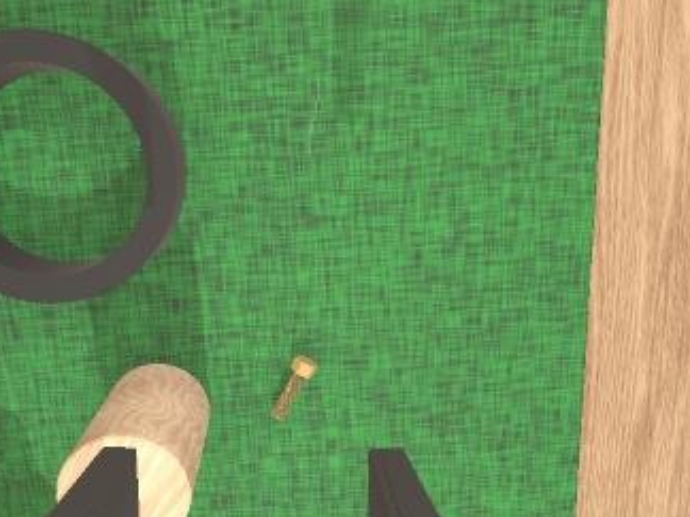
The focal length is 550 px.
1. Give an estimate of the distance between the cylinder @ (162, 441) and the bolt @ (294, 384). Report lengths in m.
Best guess: 0.070 meters.
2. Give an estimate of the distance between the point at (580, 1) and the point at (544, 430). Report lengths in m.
Best guess: 0.186 meters.
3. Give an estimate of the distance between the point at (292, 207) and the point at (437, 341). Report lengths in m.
Best guess: 0.088 meters.
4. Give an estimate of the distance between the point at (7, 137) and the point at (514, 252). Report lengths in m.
Best guess: 0.214 meters.
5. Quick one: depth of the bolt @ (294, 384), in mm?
About 237 millimeters.
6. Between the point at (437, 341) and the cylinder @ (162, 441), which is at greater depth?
The point at (437, 341) sits farther back.
